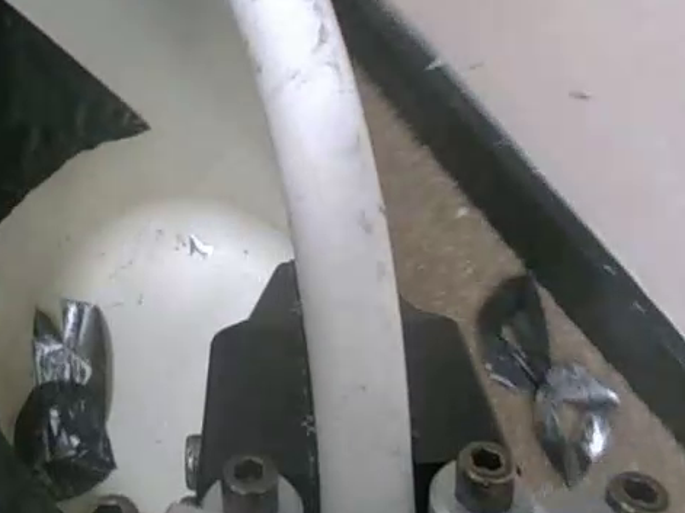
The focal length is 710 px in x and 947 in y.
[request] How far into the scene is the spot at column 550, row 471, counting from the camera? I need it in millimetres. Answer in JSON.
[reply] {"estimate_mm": 446}
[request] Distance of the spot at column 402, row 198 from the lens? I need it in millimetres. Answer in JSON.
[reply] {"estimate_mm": 475}
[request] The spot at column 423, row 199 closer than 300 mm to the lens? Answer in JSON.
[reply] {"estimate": false}
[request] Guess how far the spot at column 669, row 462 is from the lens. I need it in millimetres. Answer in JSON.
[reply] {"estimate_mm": 461}
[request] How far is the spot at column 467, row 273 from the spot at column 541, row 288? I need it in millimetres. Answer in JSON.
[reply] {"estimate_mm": 49}
